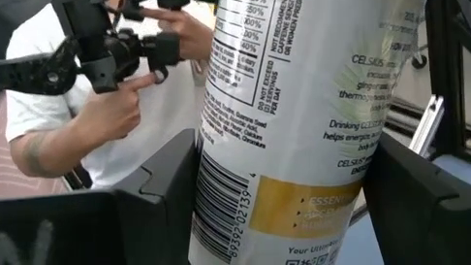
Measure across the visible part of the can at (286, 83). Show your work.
Actual size ≈ 5.0 cm
Endpoints: (209, 70), (390, 102)
Apparent size = sqrt((390 - 209)^2 + (102 - 70)^2) = 184 px
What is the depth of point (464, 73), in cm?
47.3
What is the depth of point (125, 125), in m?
0.460
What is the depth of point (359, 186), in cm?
9.0
